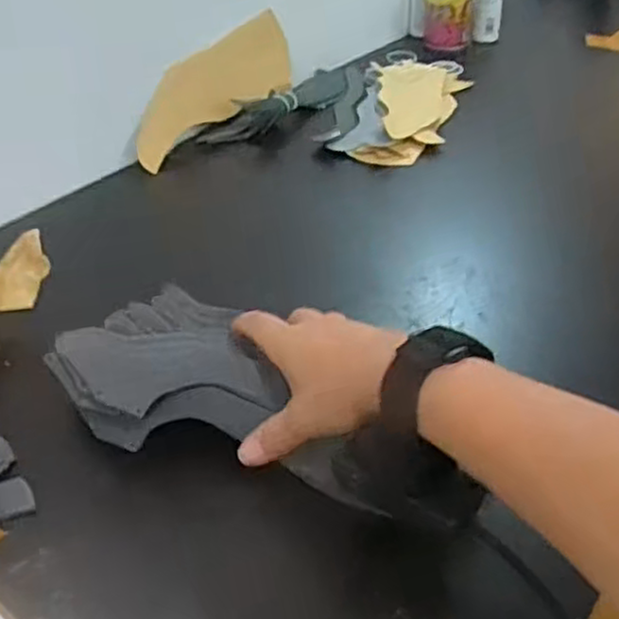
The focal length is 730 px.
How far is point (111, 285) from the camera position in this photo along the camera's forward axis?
75.6 cm

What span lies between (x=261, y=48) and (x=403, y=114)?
0.617 ft

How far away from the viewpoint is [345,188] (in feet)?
2.618

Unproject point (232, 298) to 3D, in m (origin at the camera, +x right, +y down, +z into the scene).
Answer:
(-0.084, -0.012, 0.799)

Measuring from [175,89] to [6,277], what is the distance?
32.3 cm

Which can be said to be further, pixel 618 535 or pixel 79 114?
pixel 79 114

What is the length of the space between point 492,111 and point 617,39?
1.451ft

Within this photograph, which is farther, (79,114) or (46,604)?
(79,114)

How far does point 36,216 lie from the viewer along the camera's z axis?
0.719 meters

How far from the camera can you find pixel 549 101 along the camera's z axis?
143.0 cm

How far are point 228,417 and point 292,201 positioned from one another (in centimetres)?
41.0

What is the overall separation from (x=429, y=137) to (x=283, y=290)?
0.230 meters

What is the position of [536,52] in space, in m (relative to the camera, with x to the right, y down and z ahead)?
(0.430, -0.488, 1.392)

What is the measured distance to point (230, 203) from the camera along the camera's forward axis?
2.613ft

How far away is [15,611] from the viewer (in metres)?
0.370

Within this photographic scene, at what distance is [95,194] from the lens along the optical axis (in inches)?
29.32

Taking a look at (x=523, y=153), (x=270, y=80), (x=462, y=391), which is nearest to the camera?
(x=462, y=391)

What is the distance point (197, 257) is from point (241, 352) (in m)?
0.353

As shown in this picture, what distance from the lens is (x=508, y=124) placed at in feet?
4.948

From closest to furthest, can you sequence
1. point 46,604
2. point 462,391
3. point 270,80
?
point 462,391, point 46,604, point 270,80

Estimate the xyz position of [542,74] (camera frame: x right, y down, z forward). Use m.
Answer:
(0.449, -0.452, 1.411)

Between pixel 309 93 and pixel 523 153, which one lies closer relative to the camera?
pixel 309 93

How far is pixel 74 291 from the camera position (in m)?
0.734
